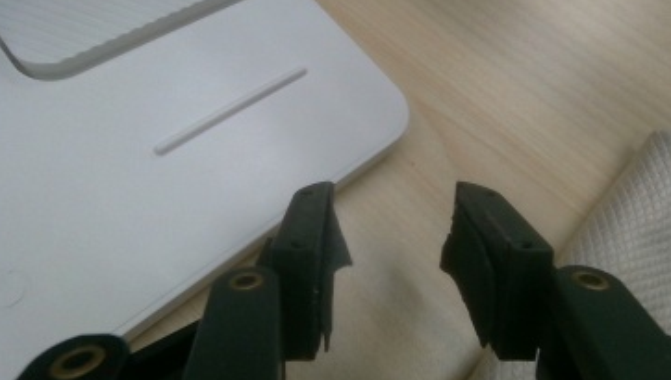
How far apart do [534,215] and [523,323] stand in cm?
8.5

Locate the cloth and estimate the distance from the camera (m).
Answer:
(670,234), 0.127 m

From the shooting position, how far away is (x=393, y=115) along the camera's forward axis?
0.136 meters

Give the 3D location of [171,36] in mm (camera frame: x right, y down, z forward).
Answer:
(-54, -51, 135)

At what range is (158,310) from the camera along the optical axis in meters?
0.104

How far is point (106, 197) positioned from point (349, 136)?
0.071 m

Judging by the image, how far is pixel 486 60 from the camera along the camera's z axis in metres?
0.171

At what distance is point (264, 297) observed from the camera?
0.209 feet

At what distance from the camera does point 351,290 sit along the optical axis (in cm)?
12.4

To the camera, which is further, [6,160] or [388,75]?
[388,75]

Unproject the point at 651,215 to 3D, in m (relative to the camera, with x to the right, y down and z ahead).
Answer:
(0.105, 0.009, 0.128)

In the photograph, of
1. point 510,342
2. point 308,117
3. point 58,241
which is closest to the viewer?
point 510,342

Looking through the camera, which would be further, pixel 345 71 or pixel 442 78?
pixel 442 78

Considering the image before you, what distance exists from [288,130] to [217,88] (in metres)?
0.026

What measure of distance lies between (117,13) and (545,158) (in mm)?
159

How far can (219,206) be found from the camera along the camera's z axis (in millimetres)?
115

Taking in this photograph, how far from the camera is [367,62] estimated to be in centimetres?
14.2

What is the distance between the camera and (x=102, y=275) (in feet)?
0.339
